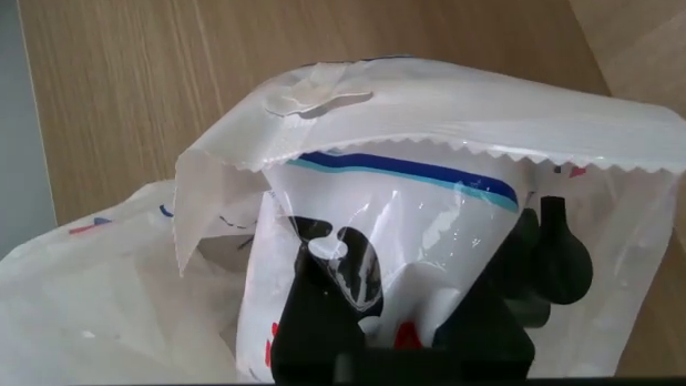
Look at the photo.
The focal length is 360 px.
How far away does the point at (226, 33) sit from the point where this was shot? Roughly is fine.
approx. 0.30 m
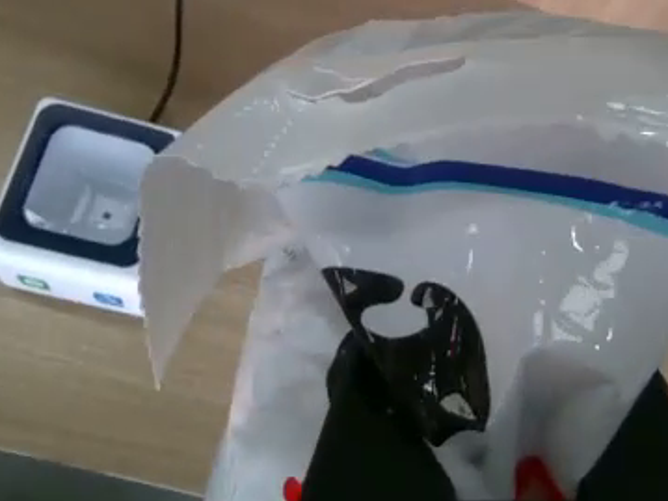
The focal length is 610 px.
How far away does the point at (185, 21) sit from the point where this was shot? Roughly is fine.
approx. 0.50 m
